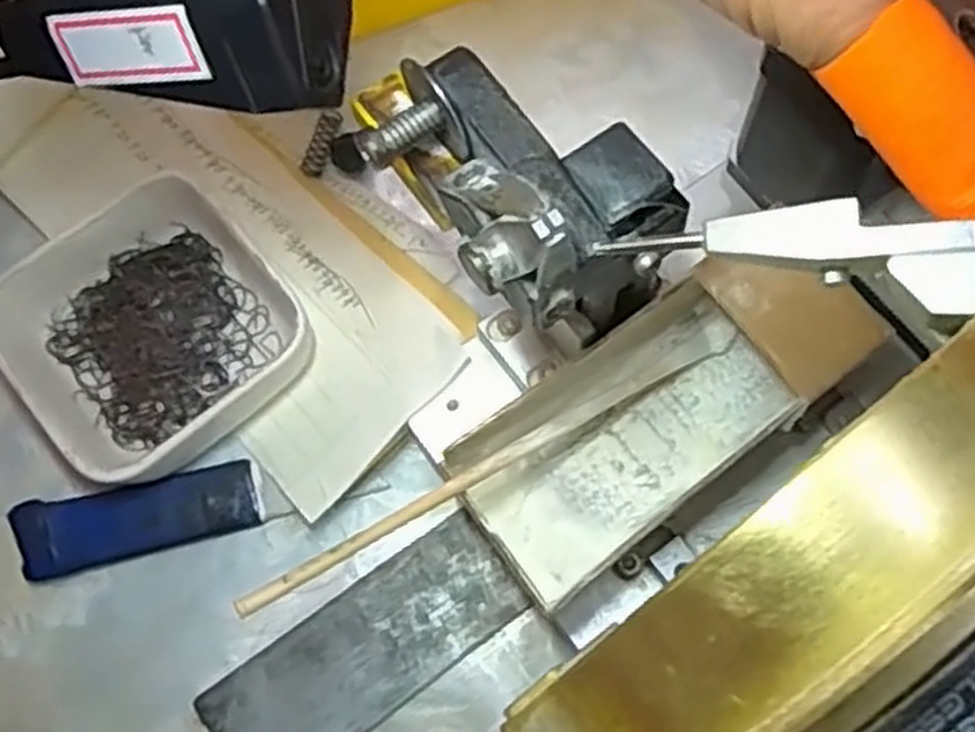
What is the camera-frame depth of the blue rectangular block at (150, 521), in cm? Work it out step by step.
Opposite edges: (16, 546), (260, 497)
Actual span across the view ≈ 7.8 cm
Span in pixels = √((260 - 16)² + (546 - 497)²) = 249 px
Focal length ≈ 930 px
Distance = focal length × actual span / span in pixels = 930 × 7.8 / 249 = 29.1 cm
